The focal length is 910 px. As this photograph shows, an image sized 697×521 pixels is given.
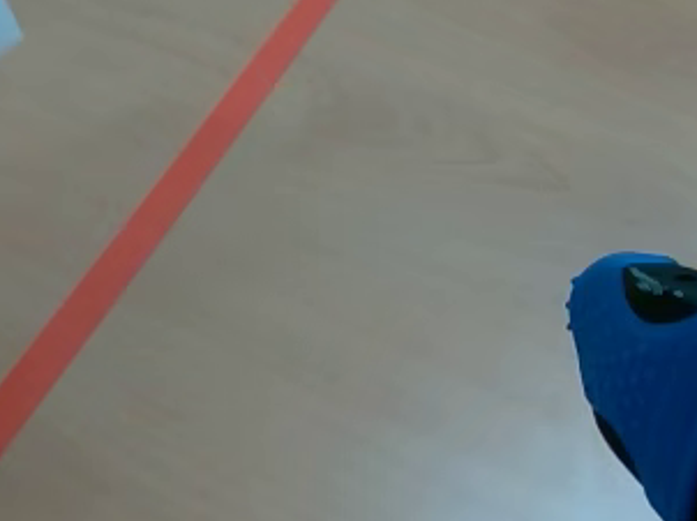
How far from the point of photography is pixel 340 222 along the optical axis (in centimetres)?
41.7

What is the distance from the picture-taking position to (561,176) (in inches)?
17.23

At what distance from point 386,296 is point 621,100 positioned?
17.4 centimetres

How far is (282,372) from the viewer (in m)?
0.370

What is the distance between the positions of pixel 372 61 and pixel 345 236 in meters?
0.119

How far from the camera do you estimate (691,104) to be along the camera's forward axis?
0.468m

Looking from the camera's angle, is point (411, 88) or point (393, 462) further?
point (411, 88)

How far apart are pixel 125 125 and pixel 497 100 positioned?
7.44 inches

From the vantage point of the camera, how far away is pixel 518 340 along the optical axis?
0.383 metres

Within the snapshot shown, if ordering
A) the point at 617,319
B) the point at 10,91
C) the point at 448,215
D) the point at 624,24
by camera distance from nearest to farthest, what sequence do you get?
the point at 617,319
the point at 448,215
the point at 10,91
the point at 624,24

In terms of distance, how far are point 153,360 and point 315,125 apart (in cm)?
15.1

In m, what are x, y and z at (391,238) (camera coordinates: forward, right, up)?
(0.412, 0.019, 0.010)

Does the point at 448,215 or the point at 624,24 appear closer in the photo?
the point at 448,215

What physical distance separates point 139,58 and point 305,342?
19.8 centimetres

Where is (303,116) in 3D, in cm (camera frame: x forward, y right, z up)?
(45.6, -2.3, 7.3)

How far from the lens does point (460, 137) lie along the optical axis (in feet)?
1.479

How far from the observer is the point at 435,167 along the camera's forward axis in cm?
43.8

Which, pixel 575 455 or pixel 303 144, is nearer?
pixel 575 455

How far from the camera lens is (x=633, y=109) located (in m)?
0.465

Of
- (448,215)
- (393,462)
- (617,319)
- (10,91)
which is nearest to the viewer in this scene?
(617,319)

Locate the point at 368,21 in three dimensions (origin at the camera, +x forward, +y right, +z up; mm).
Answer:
(500, 10, 132)

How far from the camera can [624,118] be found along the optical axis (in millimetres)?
461

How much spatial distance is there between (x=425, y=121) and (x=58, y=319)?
203 mm
